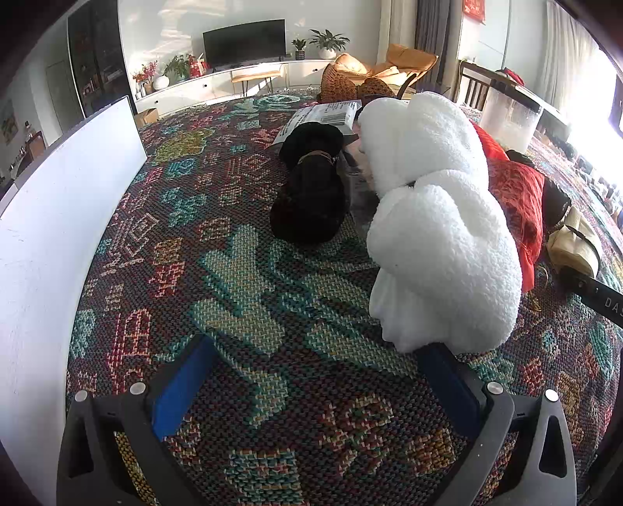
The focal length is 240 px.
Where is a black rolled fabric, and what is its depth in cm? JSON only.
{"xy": [311, 187], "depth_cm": 12.9}
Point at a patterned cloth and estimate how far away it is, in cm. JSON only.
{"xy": [241, 296], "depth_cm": 12.7}
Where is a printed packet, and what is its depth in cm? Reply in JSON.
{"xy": [322, 116], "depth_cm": 21.0}
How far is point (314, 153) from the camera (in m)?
0.147
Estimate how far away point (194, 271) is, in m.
0.137
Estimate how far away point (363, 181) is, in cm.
17.4
